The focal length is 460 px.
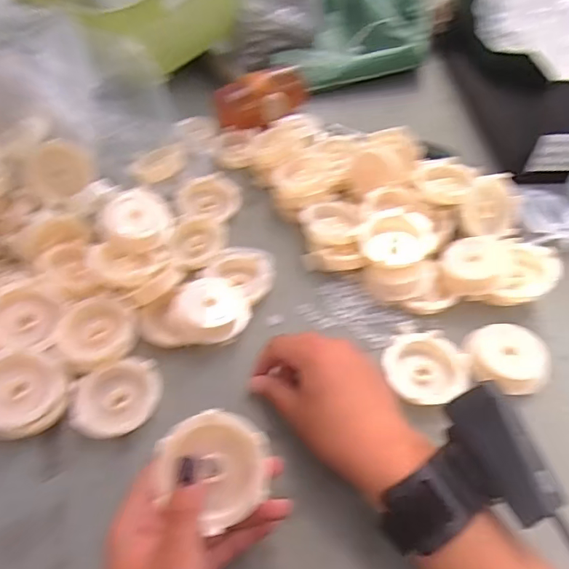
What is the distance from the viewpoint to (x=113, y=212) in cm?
40.9

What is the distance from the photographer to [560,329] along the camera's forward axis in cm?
38.2

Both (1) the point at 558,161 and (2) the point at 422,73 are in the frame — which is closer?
(1) the point at 558,161

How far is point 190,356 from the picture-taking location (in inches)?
14.13

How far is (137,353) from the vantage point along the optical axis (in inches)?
14.25

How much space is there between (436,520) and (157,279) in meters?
0.258

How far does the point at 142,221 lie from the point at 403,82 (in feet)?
1.395

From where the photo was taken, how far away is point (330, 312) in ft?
1.303

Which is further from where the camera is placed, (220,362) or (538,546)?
(220,362)

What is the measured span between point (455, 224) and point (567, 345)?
134 millimetres

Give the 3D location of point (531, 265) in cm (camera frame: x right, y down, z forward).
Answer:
(20.4, -1.6, 38.1)

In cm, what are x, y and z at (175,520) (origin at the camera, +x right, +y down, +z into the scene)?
(-5.3, 11.4, 22.3)

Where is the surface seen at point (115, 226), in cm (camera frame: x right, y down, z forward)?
(-14.8, -5.1, 40.4)

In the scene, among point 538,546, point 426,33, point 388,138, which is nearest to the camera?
point 538,546

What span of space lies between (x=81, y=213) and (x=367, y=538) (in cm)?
35.0

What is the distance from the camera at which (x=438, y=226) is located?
0.416 metres

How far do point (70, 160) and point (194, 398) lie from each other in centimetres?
26.1

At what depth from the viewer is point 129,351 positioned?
35.8 centimetres

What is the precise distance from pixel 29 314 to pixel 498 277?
14.94 inches

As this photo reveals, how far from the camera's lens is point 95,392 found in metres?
0.339

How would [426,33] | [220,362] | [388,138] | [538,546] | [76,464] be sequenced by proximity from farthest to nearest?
[426,33] > [388,138] > [220,362] > [76,464] > [538,546]

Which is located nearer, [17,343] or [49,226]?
[17,343]

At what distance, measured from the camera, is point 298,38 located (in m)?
0.641
